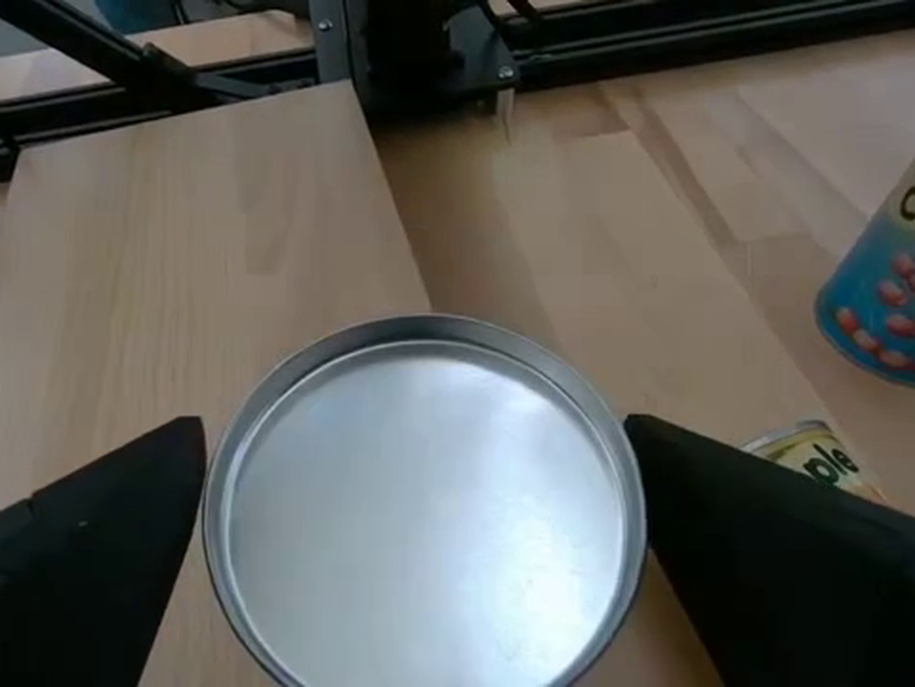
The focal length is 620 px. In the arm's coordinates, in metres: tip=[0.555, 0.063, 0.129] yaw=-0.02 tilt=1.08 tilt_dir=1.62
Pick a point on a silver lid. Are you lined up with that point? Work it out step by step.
Silver lid: pixel (426, 499)
Where the gripper would land if lowered straight down: (428, 444)
Error right in the image ≈ -0.001 m
Error up in the image ≈ -0.016 m
Image right, in the arm's axes = (cos(yaw), sin(yaw)) = (cos(-0.02), sin(-0.02)) = (1.000, -0.020)
Image up, in the arm's axes = (-sin(yaw), cos(yaw)) = (0.020, 1.000)
Move = error right × image right + error up × image up = -0.001 × (1.000, -0.020) + (-0.016) × (0.020, 1.000) = (-0.001, -0.016) m
Target = tip + move = (0.555, 0.063) + (-0.001, -0.016) = (0.554, 0.047) m
Length of the move = √((-0.001)² + (-0.016)²) = 0.016 m
Lined up (within 0.02 m)? 0.016 < 0.02, so yes
